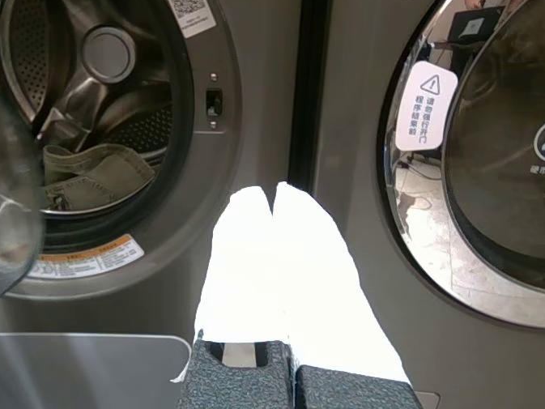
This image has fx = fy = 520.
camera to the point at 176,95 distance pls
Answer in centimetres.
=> Approximately 61.9 centimetres.
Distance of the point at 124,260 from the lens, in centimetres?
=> About 70.0 centimetres from the camera.
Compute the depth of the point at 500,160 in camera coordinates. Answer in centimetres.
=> I'd say 62.9 centimetres.
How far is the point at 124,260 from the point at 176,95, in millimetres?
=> 237 millimetres
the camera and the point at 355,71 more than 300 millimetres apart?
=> yes
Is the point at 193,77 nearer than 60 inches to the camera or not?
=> yes
